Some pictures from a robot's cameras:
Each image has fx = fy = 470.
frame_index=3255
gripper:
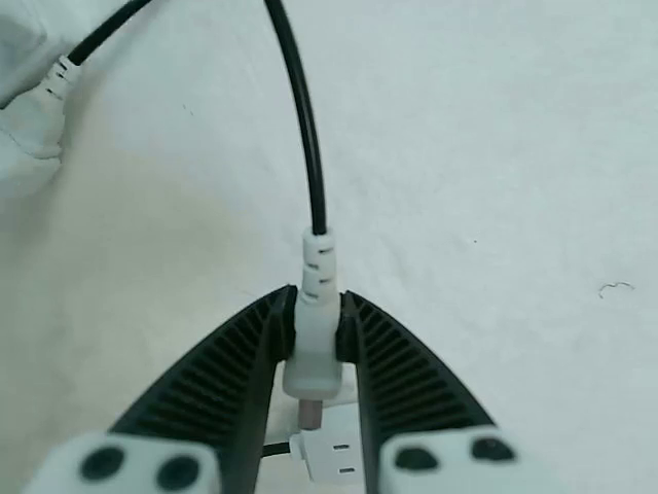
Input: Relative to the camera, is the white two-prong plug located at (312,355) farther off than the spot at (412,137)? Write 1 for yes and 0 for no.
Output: 0
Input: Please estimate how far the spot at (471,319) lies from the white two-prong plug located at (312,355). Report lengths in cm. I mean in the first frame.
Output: 9.5 centimetres
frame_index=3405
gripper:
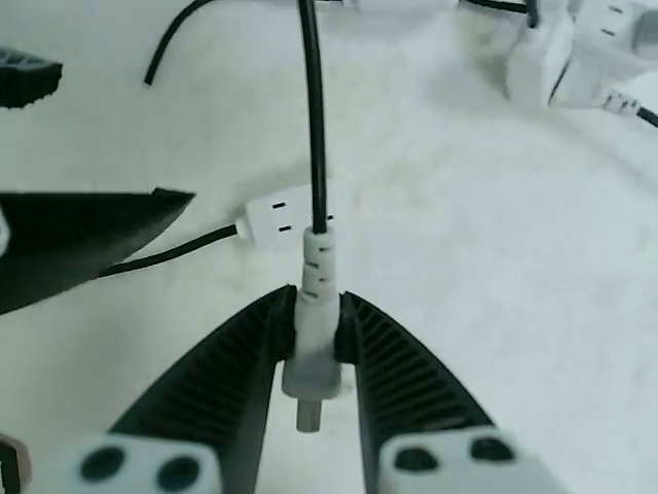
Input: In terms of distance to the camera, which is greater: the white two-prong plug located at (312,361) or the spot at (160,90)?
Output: the spot at (160,90)
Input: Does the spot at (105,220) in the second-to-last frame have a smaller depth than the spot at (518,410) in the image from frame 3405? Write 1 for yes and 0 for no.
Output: 1
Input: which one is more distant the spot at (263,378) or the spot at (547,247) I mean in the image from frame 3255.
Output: the spot at (547,247)
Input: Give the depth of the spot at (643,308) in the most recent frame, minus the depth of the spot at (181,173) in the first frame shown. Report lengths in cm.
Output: 5.9 centimetres
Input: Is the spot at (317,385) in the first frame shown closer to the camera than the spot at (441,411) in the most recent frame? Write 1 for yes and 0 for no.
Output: 0
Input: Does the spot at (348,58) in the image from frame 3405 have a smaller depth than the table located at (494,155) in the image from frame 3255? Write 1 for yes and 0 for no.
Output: 0
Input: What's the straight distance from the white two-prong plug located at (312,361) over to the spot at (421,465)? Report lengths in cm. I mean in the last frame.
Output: 5.6 centimetres
